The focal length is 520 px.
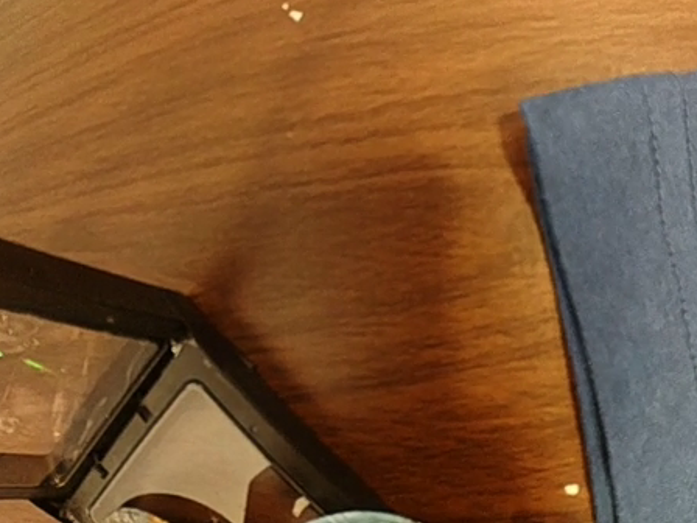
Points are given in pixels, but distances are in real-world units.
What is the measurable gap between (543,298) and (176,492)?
0.087 meters

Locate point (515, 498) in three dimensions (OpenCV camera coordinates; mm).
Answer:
(32, 46, 91)

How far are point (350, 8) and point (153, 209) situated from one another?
0.199 ft

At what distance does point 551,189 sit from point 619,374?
0.035m

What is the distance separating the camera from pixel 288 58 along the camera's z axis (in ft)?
0.331

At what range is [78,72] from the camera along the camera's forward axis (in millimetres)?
118

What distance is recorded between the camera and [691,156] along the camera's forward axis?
0.242 feet

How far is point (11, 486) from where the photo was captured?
10.1 centimetres

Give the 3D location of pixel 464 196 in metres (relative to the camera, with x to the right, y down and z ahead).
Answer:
(0.021, -0.012, 0.092)

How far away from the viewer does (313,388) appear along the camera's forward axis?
102mm

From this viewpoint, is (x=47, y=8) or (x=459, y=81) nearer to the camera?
(x=459, y=81)

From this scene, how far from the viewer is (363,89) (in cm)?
9.7

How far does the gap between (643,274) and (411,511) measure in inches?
2.53

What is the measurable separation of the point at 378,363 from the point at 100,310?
0.053 m

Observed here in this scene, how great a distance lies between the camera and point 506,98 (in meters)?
0.089

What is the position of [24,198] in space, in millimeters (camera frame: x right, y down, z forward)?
(-90, -18, 126)

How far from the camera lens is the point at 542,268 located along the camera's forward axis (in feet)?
0.291

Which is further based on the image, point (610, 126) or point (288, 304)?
point (288, 304)

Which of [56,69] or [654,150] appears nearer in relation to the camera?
[654,150]

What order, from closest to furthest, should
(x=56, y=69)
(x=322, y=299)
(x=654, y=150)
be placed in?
(x=654, y=150) → (x=322, y=299) → (x=56, y=69)

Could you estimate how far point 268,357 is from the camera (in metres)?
0.105

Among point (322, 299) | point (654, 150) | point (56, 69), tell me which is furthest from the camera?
point (56, 69)
